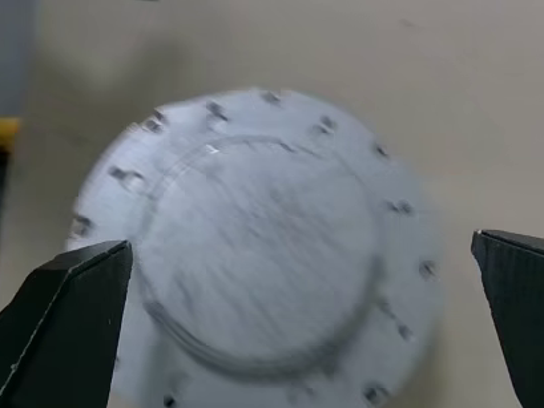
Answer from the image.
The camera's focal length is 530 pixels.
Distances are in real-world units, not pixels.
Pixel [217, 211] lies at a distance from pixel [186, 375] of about four centimetres.
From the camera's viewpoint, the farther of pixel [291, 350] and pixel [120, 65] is pixel [120, 65].
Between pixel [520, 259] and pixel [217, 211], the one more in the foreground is pixel [520, 259].
